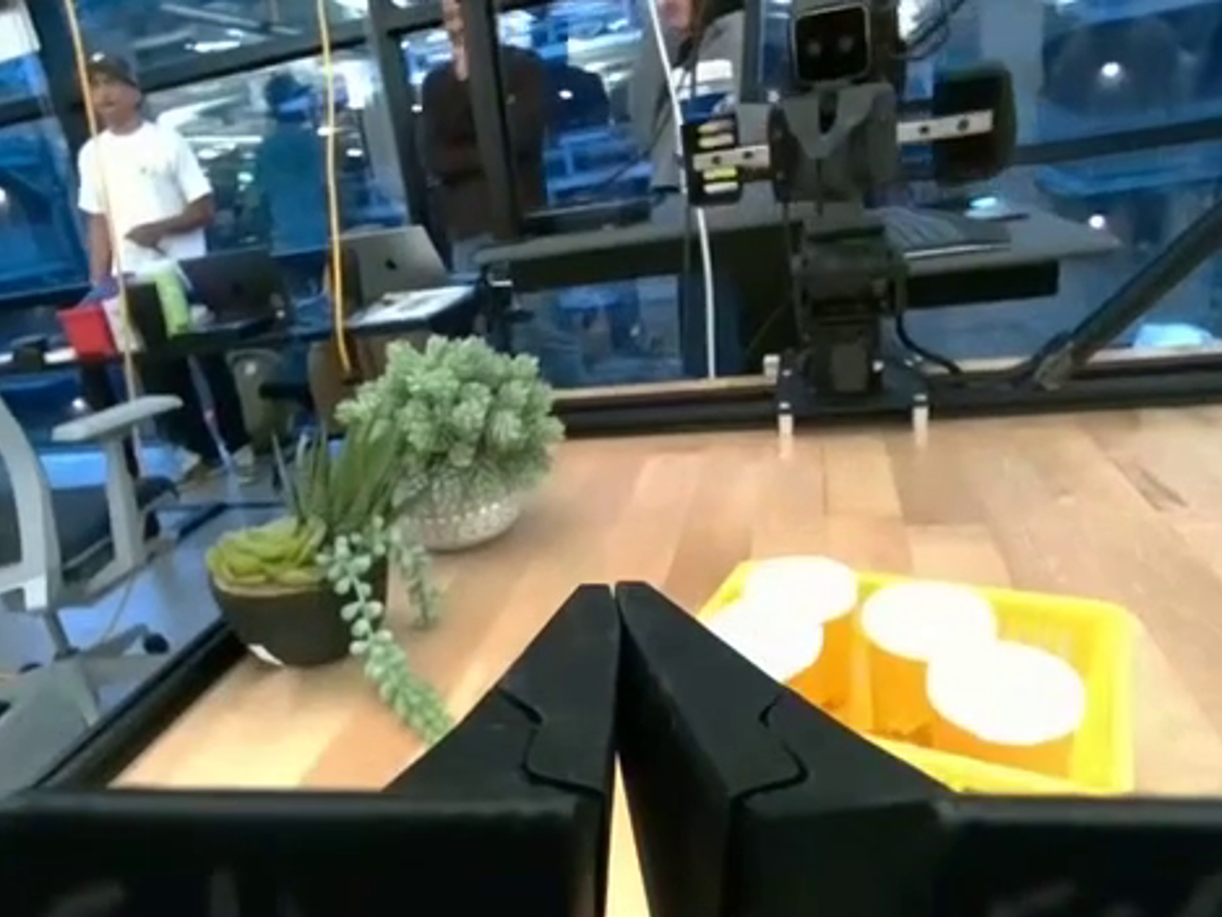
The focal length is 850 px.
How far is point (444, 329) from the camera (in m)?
2.026
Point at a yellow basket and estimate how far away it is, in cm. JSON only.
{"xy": [1085, 629], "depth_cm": 31.9}
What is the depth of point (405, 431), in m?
0.532
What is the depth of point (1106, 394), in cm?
66.2
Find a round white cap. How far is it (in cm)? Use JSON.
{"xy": [772, 636], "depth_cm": 30.9}
